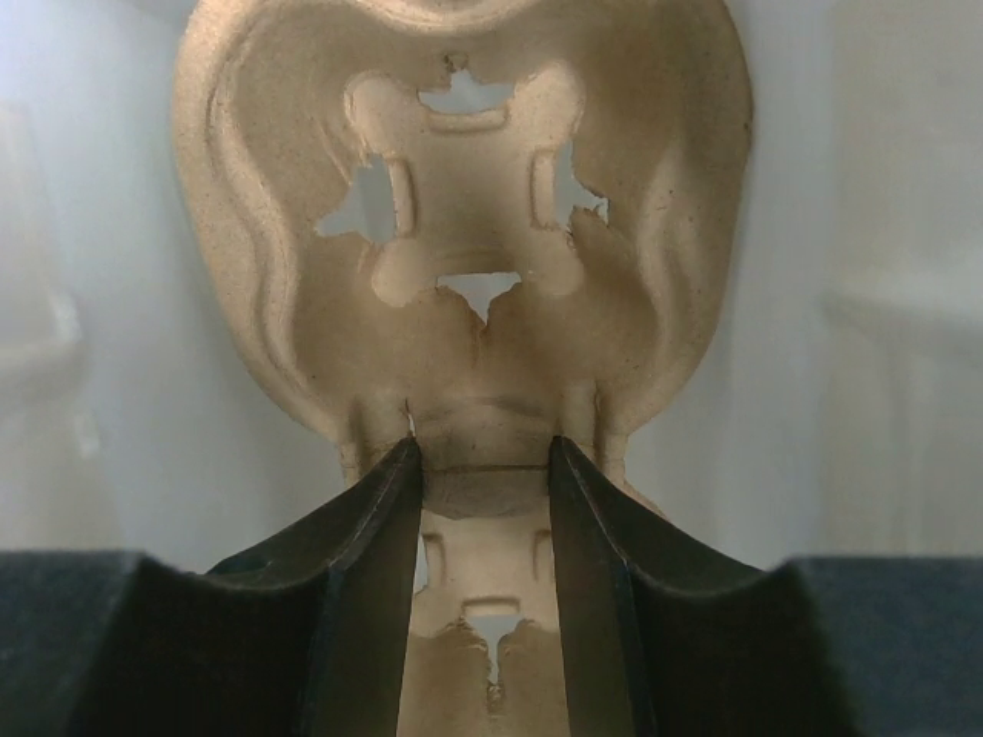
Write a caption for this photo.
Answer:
Dark gripper fingers hold a molded brown cup carrier over a pale, blurry background.
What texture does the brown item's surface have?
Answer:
Slightly rough, with fine speckles
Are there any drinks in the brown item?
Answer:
No, there are no drinks in it.
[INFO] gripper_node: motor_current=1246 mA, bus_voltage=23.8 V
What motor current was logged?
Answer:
1246 mA
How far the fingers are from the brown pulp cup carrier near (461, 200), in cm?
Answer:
6.0
